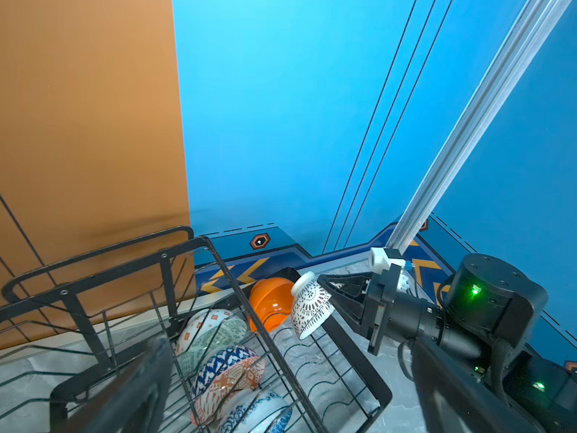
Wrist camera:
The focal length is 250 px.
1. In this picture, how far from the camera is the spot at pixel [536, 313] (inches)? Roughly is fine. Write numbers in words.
eight inches
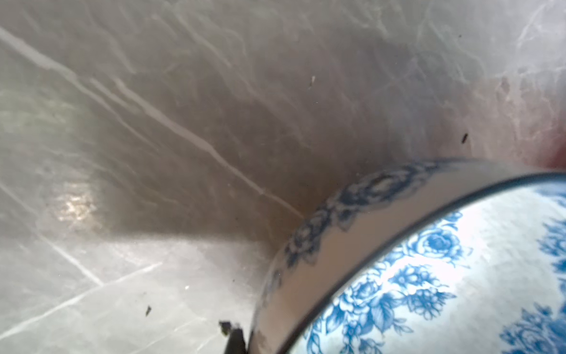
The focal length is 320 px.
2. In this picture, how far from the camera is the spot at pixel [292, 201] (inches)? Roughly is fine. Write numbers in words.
five inches
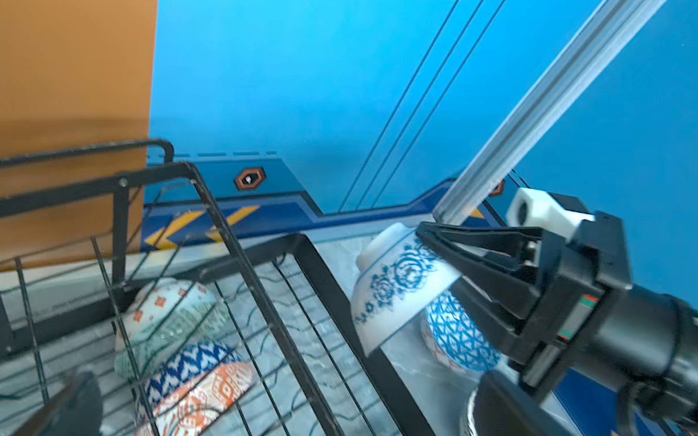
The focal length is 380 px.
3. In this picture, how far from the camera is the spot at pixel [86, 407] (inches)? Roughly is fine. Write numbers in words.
three inches
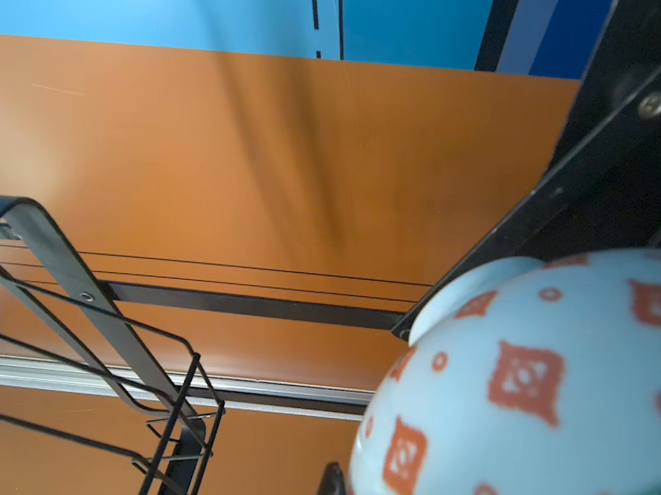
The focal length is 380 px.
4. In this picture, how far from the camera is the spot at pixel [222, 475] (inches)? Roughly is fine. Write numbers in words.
twenty-six inches
